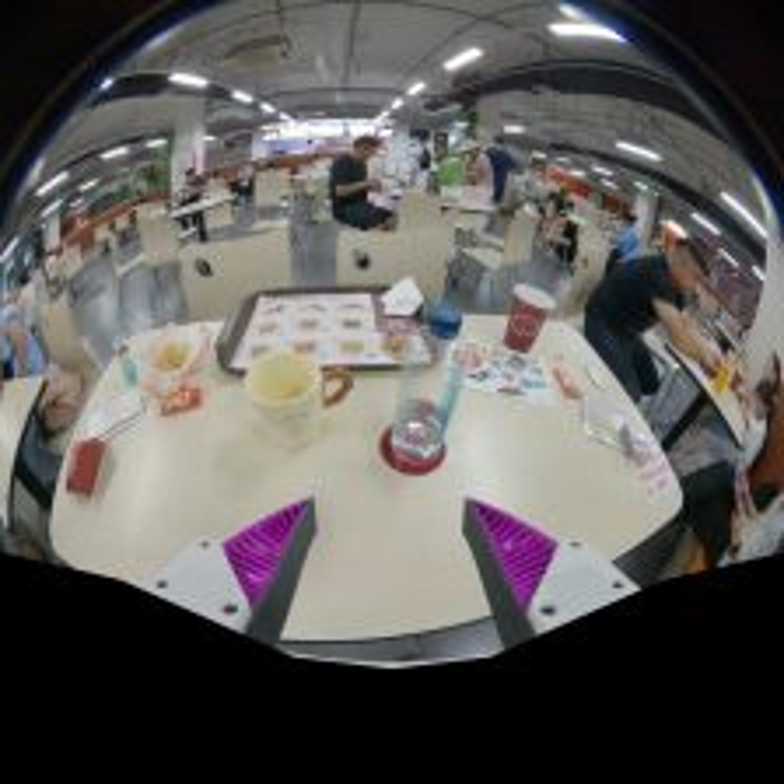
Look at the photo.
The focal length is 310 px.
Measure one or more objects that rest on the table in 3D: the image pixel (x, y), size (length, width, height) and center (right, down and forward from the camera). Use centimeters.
cream mug: [288, 397], [12.1, 9.6, 10.3], [-12.0, 1.3, 38.4] cm

